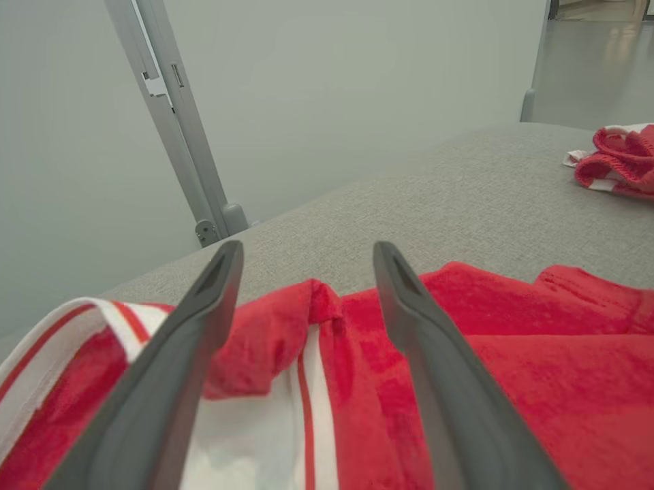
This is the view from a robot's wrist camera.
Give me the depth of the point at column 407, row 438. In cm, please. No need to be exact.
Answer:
Looks like 15 centimeters.
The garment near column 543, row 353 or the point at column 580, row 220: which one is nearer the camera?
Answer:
Closer: the garment near column 543, row 353
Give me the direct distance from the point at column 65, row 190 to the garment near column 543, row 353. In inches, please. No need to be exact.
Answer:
approx 24 inches
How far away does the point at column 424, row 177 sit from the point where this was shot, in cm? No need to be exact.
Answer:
Maybe 38 centimeters.
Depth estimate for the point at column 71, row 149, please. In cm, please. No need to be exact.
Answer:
Depth: 45 centimeters.
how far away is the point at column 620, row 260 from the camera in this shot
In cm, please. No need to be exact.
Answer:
It's about 24 centimeters away.
